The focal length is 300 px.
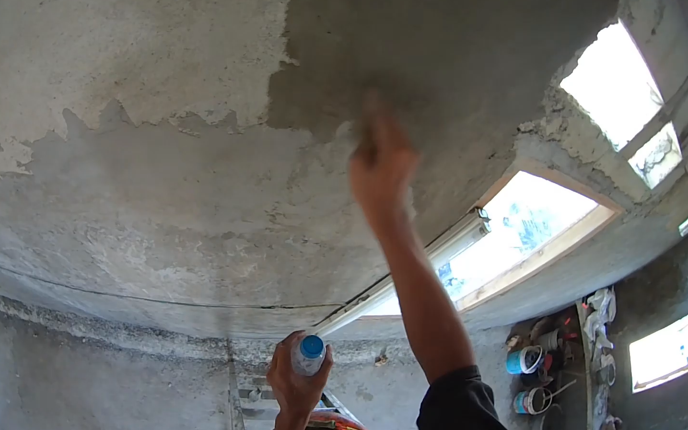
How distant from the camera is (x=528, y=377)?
93.43 inches

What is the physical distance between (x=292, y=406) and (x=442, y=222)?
20.59 inches

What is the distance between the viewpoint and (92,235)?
22.28 inches

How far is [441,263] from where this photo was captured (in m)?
0.72

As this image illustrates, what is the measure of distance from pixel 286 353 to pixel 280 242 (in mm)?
354

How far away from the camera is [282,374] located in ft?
1.18

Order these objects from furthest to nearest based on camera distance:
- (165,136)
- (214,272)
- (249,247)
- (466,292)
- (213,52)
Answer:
(466,292) > (214,272) > (249,247) > (165,136) > (213,52)

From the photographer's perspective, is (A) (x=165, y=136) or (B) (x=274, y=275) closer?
(A) (x=165, y=136)

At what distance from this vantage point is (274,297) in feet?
3.39

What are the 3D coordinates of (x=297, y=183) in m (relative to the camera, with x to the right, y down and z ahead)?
(-0.082, -0.055, 0.520)

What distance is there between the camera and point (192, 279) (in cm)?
84.9

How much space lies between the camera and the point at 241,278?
2.874 feet

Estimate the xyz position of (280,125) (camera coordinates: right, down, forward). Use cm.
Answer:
(-9.0, -13.0, 40.7)

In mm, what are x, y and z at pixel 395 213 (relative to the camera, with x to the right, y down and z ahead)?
(55, -1, 318)

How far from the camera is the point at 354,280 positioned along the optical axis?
0.98 m

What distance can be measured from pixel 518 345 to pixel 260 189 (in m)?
3.23

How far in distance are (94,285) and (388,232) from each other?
122.5 cm

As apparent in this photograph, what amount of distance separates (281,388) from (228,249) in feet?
1.44

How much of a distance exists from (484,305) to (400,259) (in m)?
1.46

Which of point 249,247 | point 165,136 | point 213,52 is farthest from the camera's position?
point 249,247

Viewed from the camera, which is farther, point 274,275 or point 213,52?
point 274,275

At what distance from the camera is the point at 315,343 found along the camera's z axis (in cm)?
36.8
